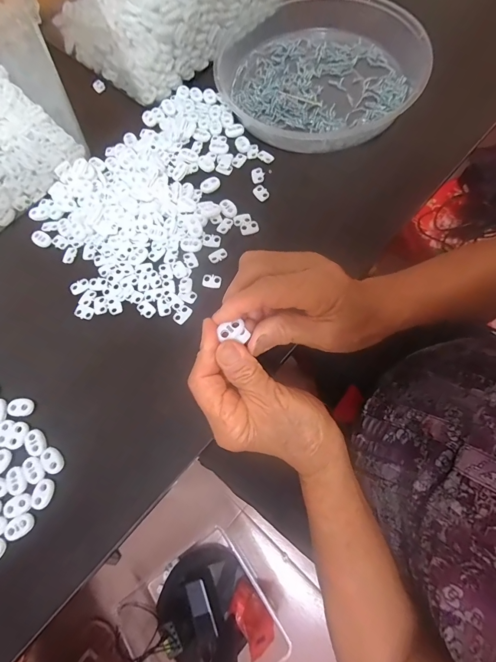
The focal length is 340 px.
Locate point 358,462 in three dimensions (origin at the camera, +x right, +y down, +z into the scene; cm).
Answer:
(12.2, 14.4, 37.2)

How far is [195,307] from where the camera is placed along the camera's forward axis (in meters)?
0.328

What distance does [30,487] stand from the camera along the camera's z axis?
10.99 inches

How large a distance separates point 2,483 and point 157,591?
2.719ft

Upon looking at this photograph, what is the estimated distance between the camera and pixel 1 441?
0.954 feet

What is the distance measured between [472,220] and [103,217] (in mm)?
703

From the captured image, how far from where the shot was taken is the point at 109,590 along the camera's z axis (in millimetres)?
872

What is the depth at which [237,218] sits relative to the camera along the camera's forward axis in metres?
0.356

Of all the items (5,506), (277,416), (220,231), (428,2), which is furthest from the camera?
(428,2)

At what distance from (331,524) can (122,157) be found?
41.8cm

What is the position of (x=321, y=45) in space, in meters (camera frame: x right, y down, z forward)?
(0.094, -0.365, 0.433)

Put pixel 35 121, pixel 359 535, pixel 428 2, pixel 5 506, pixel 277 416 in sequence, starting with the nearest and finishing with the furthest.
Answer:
pixel 277 416
pixel 359 535
pixel 5 506
pixel 35 121
pixel 428 2

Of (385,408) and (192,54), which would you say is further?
(192,54)

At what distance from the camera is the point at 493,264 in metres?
0.276

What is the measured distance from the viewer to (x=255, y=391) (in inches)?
8.87

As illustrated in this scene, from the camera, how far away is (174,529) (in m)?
0.923

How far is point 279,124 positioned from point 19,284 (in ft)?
1.103

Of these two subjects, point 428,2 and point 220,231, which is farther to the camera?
point 428,2

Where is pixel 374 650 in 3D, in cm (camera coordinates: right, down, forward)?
(9.1, 23.0, 24.3)

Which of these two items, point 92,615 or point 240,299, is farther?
point 92,615

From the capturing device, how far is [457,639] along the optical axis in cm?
21.4

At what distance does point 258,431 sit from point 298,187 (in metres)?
0.269

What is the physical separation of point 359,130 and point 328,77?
3.93 inches
